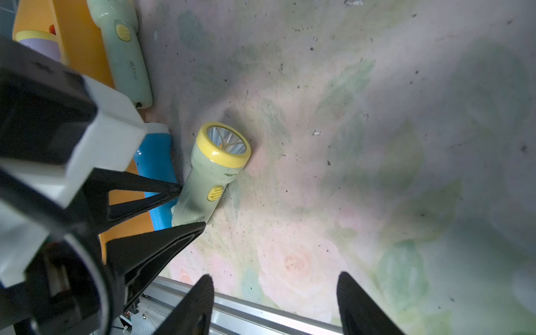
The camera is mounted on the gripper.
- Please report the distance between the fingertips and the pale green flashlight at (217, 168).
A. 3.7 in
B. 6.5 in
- A
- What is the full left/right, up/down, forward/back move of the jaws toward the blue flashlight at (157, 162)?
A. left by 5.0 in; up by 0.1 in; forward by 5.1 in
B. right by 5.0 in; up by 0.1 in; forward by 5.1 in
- A
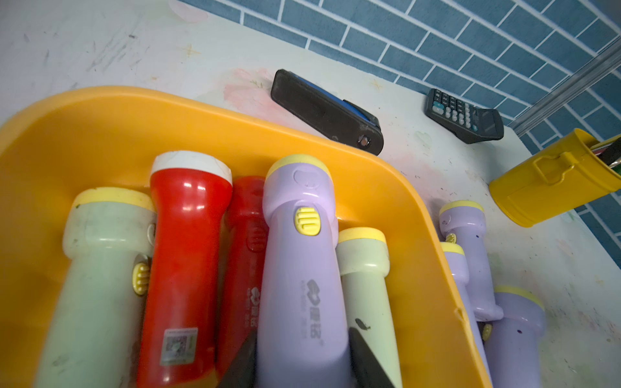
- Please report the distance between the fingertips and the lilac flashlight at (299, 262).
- 1.1 in
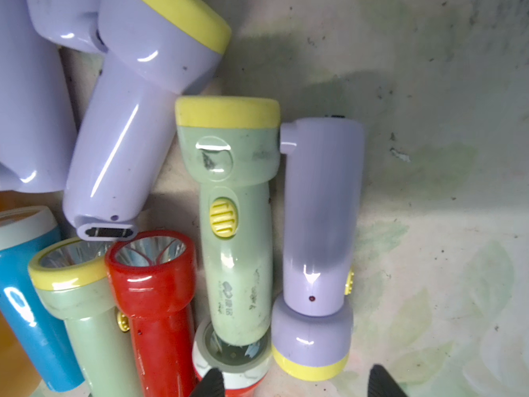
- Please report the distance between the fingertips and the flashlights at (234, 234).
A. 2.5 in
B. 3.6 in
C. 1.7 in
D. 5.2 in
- A
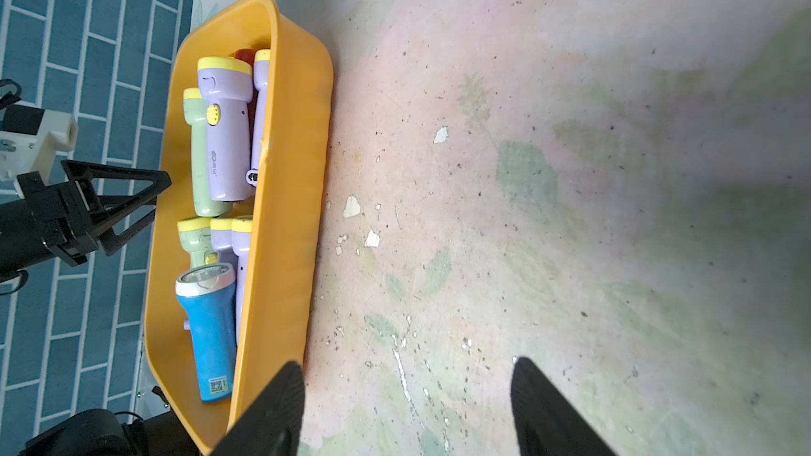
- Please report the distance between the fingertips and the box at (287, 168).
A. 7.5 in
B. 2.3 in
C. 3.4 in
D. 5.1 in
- A
